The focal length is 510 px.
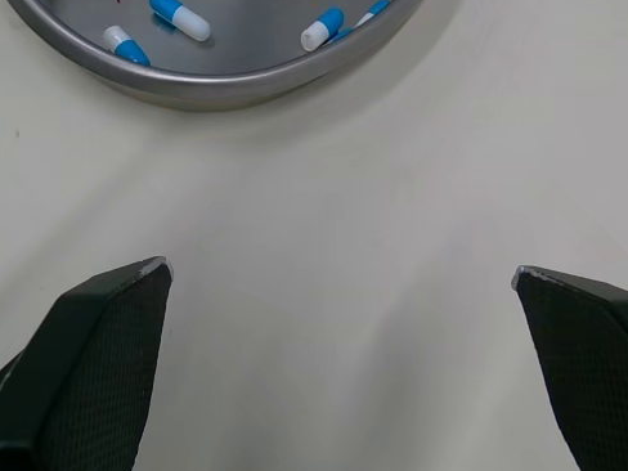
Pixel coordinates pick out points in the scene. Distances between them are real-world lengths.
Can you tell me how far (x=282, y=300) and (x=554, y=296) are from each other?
81 mm

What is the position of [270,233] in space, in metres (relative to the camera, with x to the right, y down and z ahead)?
(-0.013, -0.001, 0.157)

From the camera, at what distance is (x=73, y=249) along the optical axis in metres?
0.14

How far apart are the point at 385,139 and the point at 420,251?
0.135 ft

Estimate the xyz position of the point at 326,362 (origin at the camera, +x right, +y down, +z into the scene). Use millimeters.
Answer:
(4, 37, 147)

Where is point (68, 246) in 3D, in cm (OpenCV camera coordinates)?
(-7.1, 0.3, 14.5)

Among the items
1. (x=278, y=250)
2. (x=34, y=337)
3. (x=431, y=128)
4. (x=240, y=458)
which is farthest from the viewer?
(x=431, y=128)

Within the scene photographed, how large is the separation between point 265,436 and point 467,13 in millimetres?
173

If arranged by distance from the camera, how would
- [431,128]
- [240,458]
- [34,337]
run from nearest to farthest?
[34,337] < [240,458] < [431,128]

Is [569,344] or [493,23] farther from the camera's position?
[493,23]

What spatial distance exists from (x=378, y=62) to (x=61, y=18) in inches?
4.26

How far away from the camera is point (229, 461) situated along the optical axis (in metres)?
0.13

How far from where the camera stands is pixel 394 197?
0.17 metres

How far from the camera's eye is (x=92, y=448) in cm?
6.4

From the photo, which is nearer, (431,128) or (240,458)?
(240,458)

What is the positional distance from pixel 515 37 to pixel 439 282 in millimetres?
110

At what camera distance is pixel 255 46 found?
0.18 metres

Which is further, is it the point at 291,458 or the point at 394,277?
the point at 394,277

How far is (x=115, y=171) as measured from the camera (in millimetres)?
154

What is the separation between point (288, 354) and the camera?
0.476 feet

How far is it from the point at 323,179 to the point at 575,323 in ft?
0.33

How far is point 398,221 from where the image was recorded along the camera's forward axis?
0.543 feet

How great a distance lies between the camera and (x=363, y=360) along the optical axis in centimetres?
14.9
